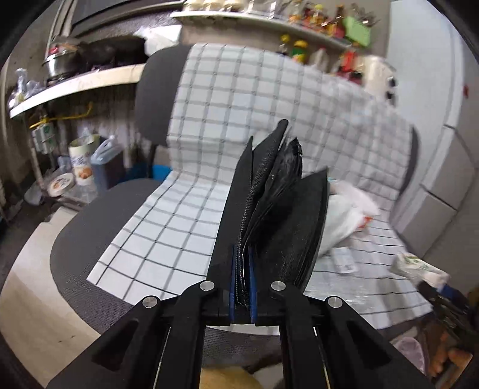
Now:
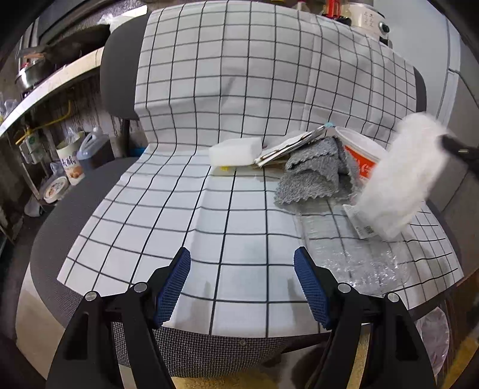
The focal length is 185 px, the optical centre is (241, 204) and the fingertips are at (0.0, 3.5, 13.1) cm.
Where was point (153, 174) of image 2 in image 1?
[178, 201]
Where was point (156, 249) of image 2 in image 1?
[186, 266]
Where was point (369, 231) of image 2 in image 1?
[348, 268]
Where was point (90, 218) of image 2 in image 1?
[121, 231]
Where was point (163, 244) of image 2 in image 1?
[192, 263]
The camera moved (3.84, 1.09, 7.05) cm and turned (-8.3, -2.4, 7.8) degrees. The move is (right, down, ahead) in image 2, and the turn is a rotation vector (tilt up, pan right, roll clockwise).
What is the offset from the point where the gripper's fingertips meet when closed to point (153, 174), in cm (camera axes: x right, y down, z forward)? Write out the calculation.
In image 1: (178, 201)
Lens distortion: too large to triangulate
Estimated depth ≈ 30.3 cm
Right of the camera ≈ -15.8 cm
Down from the camera ≈ -5.3 cm
From the fingertips = (right, down, depth) - fingertips = (-15.8, -5.3, 30.3) - (0.0, 3.5, 13.1) = (-15.8, -8.8, 17.2) cm
Between the fingers? no
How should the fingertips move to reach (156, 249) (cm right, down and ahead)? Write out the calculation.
In image 1: (186, 266)
Lens distortion: too large to triangulate
Estimated depth ≈ 19.0 cm
Right of the camera ≈ -9.6 cm
Down from the camera ≈ 5.2 cm
From the fingertips = (right, down, depth) - fingertips = (-9.6, 5.2, 19.0) - (0.0, 3.5, 13.1) = (-9.6, 1.7, 5.9) cm
Between the fingers? no
